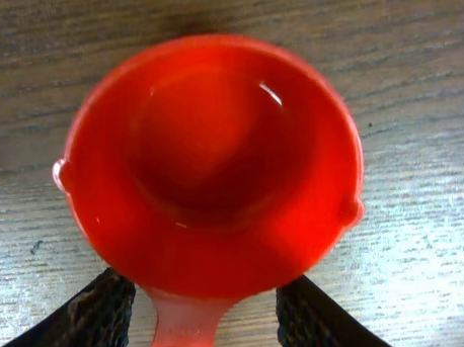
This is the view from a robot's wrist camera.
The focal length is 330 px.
TCP correction for the red scoop:
0.0 inches to the right, 1.3 inches up
the red scoop distance from lens:
3.6 inches
